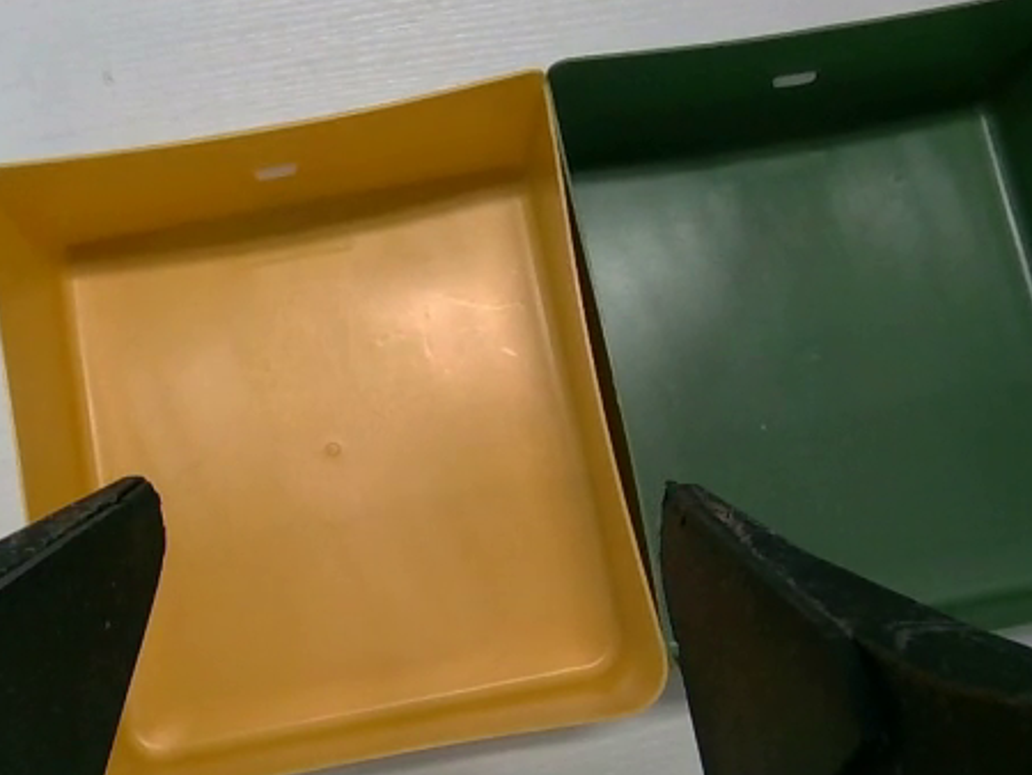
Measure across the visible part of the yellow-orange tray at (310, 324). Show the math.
Real size ≈ 20.3 cm
Edges: (260, 131), (378, 755)
Apparent size = √((378 − 260)² + (755 − 131)²) = 635 px
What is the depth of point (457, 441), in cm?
32.8
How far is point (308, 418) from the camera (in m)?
0.329
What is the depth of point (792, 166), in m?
0.345
